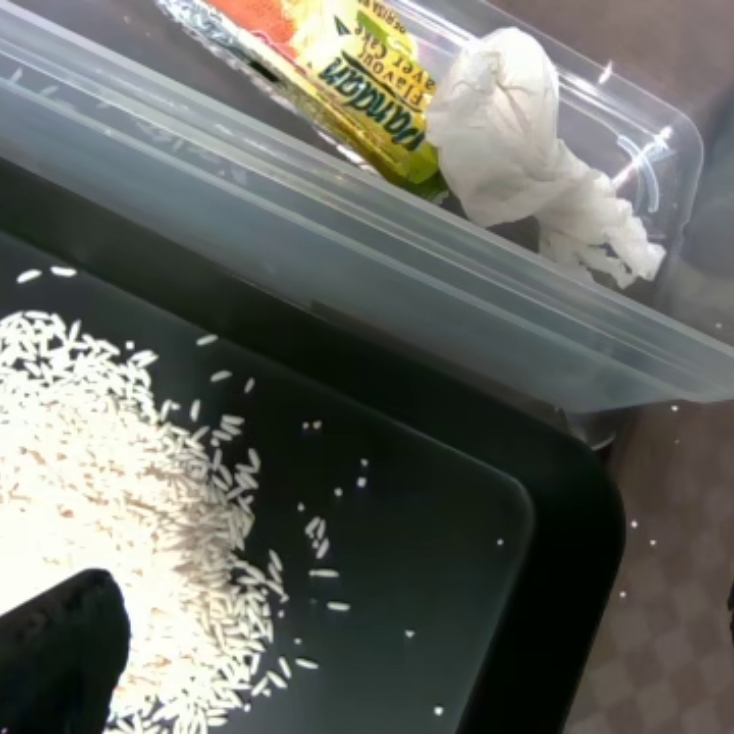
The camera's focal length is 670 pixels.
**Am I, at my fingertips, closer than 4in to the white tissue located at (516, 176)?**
nope

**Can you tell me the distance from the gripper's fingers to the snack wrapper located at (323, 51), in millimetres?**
185

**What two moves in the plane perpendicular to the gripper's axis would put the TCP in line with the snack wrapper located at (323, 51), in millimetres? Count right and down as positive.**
[-33, -70]

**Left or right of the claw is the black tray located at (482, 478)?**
right

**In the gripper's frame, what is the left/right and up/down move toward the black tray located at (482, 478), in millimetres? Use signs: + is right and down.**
[19, 55]

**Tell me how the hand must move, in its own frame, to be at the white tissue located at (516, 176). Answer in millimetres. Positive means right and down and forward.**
[26, -39, 120]

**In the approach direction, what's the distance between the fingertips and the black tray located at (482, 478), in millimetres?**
107

